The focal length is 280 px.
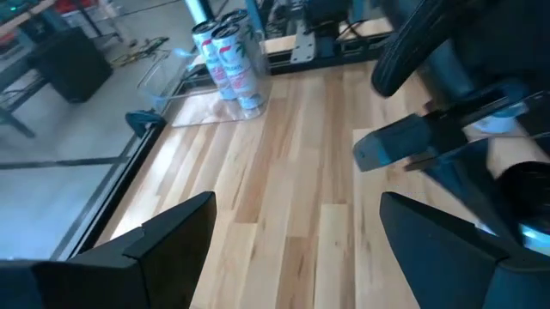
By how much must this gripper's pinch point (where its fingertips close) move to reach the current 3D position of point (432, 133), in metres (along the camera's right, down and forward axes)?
(0.075, -0.032, 0.042)

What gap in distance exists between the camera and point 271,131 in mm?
517

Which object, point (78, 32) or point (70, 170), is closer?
point (70, 170)

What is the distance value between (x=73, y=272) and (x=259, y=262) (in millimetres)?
334

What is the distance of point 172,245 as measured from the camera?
7.1 centimetres

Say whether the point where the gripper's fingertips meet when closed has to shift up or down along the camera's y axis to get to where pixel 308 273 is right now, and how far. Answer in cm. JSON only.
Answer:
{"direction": "down", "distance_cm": 11.9}

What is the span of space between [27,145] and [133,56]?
5.216 ft

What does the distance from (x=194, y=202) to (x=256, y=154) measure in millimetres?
396

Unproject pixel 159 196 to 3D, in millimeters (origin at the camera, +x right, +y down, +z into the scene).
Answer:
(-205, 68, 484)

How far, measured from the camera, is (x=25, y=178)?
2.411 m

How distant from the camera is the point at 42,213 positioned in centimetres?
203.5

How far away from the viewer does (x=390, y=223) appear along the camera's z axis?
99 mm

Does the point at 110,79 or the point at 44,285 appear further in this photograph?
the point at 110,79

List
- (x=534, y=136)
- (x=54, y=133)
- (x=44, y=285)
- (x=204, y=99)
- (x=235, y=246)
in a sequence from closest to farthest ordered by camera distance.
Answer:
(x=44, y=285)
(x=534, y=136)
(x=235, y=246)
(x=204, y=99)
(x=54, y=133)

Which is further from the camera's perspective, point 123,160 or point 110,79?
point 110,79

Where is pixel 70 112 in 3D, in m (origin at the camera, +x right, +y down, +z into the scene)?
(-2.316, -0.504, 3.081)

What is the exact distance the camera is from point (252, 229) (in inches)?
15.32

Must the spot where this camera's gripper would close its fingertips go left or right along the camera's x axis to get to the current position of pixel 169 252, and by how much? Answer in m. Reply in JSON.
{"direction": "left", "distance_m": 0.037}

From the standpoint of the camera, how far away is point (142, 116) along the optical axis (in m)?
0.615

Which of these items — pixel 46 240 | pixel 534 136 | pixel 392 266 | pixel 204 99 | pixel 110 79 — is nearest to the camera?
pixel 534 136

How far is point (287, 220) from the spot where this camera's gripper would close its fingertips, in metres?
0.282

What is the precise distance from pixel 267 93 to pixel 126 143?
85.96 inches

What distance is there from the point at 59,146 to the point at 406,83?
3.146 meters

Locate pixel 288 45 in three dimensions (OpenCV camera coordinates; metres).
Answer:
(0.029, -0.280, 0.699)

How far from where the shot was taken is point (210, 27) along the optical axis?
0.512 m

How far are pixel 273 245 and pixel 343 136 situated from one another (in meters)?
0.210

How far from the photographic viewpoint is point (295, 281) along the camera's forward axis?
0.326 m
